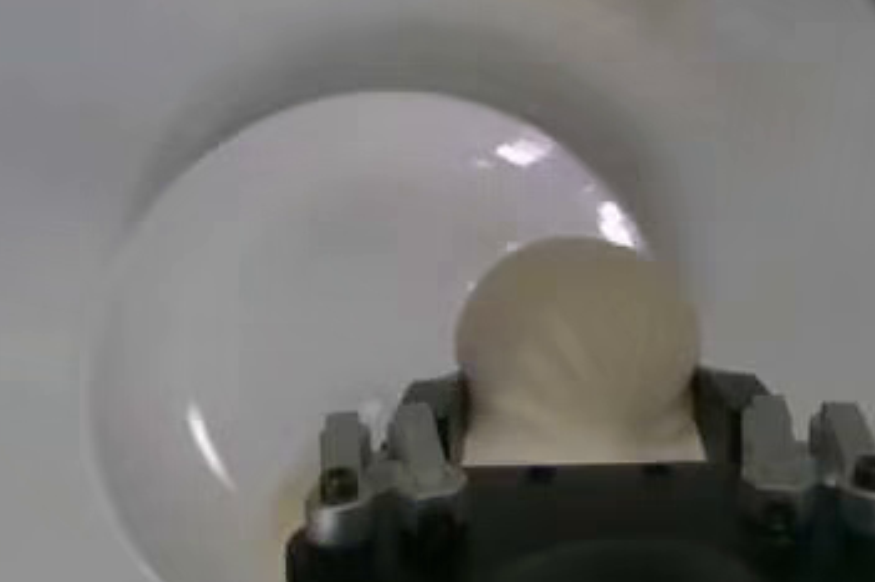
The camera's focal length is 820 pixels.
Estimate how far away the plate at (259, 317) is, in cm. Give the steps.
Physical size ~ 29.0 cm
Opposite edges: (120, 522), (500, 115)
Size in the image = sqrt((500 - 120)**2 + (522 - 115)**2) = 557 px
Distance from the camera = focal length * physical size / size in the image = 820 * 29.0 / 557 = 42.7 cm
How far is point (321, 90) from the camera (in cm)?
44.8
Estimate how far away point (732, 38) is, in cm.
50.8
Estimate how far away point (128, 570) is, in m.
0.44
